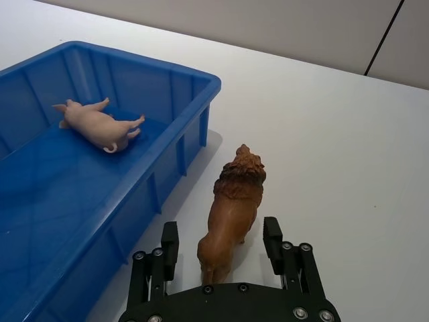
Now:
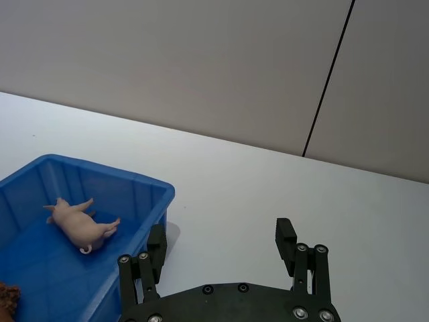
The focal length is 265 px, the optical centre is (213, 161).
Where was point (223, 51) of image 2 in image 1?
out of view
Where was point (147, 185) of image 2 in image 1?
[186, 76]
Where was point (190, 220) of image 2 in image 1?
[233, 130]
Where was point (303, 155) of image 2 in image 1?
[365, 74]
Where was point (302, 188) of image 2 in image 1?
[365, 108]
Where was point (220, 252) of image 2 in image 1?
[268, 164]
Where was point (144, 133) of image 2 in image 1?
[180, 43]
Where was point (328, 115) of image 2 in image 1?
[413, 18]
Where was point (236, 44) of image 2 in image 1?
out of view
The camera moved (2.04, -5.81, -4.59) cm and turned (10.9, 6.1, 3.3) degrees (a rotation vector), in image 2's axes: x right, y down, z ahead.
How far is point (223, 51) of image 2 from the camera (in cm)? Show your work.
Match in image 1: out of view, so can't triangulate
Estimated depth: about 47.1 cm
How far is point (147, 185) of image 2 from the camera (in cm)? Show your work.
Match in image 1: (186, 76)
Lens distortion: small
Corrected for the turn = (186, 76) rotated by (-10.9, -6.1, -3.3) degrees = (155, 130)
Shift in y = 130 - 185 = -55 px
Pixels from centre = 130 - 161 = -31 px
Depth = (focal length * move down - pixels from centre * move ahead) / shift = (265 * (-5.81) - (-31) * (-4.59)) / (-55) = (-1539.65 - 142.29) / (-55) = -1681.94 / (-55) = 30.6 cm
